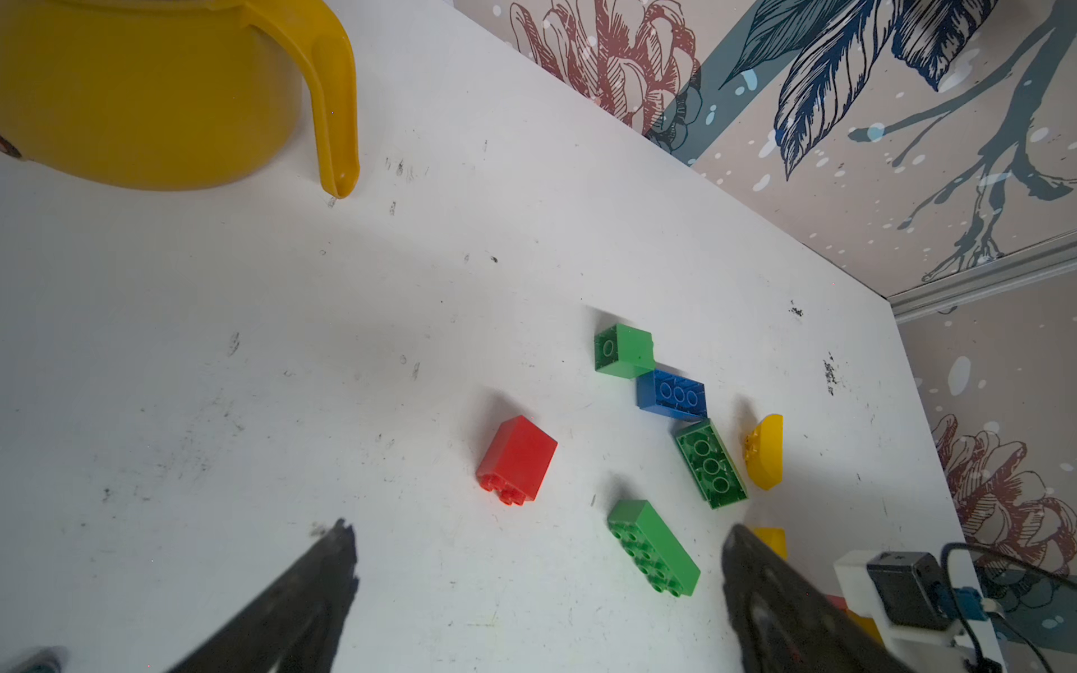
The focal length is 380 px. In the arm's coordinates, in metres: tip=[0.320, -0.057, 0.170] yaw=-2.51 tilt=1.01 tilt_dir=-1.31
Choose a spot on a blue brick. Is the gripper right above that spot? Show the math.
Blue brick: at (671, 396)
Going straight down, the gripper lands at: (401, 529)
Offset right in the picture ≈ 0.207 m
Offset up in the picture ≈ 0.095 m
Picture right, in the arm's axes = (cos(yaw), sin(yaw)) = (cos(-2.51), sin(-2.51)) = (-0.807, -0.590)
Picture up, in the arm's axes = (-sin(yaw), cos(yaw)) = (0.590, -0.807)
Move = offset right × picture right + offset up × picture up = 0.207 × (-0.807, -0.590) + 0.095 × (0.590, -0.807) = (-0.111, -0.199) m
Target = tip + move = (0.320, -0.057) + (-0.111, -0.199) = (0.209, -0.256) m
Length of the move = √((-0.111)² + (-0.199)²) = 0.228 m
Lined up (within 0.02 m)? 0.228 ≥ 0.02, so no
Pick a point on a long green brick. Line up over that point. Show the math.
Long green brick: at (663, 562)
Going straight down, the gripper lands at: (401, 529)
Offset right in the picture ≈ 0.172 m
Offset up in the picture ≈ -0.021 m
Picture right, in the arm's axes = (cos(yaw), sin(yaw)) = (cos(-2.51), sin(-2.51)) = (-0.807, -0.590)
Picture up, in the arm's axes = (-sin(yaw), cos(yaw)) = (0.590, -0.807)
Move = offset right × picture right + offset up × picture up = 0.172 × (-0.807, -0.590) + (-0.021) × (0.590, -0.807) = (-0.151, -0.085) m
Target = tip + move = (0.320, -0.057) + (-0.151, -0.085) = (0.169, -0.142) m
Length of the move = √((-0.151)² + (-0.085)²) = 0.173 m
Already lined up (within 0.02 m)? 0.173 ≥ 0.02, so no
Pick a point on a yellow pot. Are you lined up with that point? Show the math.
Yellow pot: at (151, 94)
Going straight down, the gripper lands at: (401, 529)
Offset right in the picture ≈ -0.143 m
Offset up in the picture ≈ 0.157 m
Picture right, in the arm's axes = (cos(yaw), sin(yaw)) = (cos(-2.51), sin(-2.51)) = (-0.807, -0.590)
Picture up, in the arm's axes = (-sin(yaw), cos(yaw)) = (0.590, -0.807)
Move = offset right × picture right + offset up × picture up = -0.143 × (-0.807, -0.590) + 0.157 × (0.590, -0.807) = (0.208, -0.042) m
Target = tip + move = (0.320, -0.057) + (0.208, -0.042) = (0.528, -0.099) m
Length of the move = √(0.208² + (-0.042)²) = 0.212 m
Lined up (within 0.02 m)? 0.212 ≥ 0.02, so no
